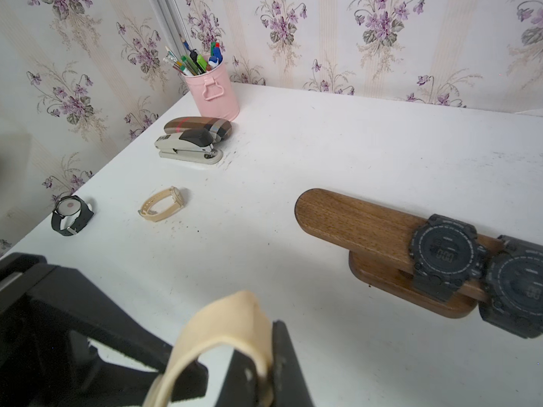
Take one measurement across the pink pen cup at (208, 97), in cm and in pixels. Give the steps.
True size ≈ 8.3 cm
Edges: (195, 102), (232, 89)
Apparent size = √((232 − 195)² + (102 − 89)²) = 39 px
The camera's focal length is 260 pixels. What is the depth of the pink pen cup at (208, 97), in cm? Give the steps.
Depth = focal length × true size / apparent size = 260 × 8.3 / 39 = 55.3 cm
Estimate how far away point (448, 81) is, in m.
0.469
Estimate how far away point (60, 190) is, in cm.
59.3
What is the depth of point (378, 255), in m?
0.244
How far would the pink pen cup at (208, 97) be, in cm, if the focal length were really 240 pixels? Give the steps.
Depth = focal length × true size / apparent size = 240 × 8.3 / 39 = 51.1 cm
